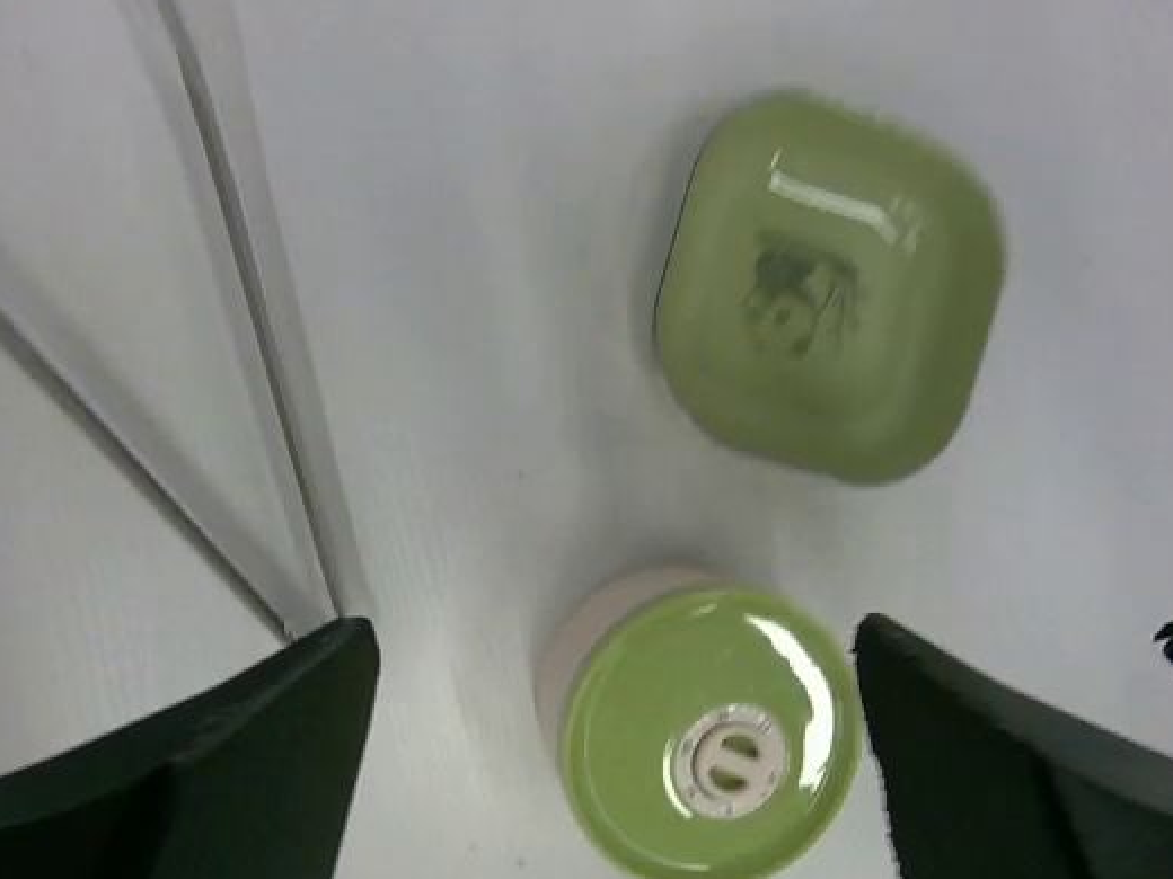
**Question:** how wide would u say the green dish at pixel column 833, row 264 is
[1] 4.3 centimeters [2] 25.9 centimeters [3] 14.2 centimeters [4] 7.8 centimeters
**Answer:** [3] 14.2 centimeters

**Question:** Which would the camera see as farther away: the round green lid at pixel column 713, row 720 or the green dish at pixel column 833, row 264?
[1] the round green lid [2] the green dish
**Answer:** [2] the green dish

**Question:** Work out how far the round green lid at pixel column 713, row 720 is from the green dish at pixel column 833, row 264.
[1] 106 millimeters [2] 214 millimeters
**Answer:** [2] 214 millimeters

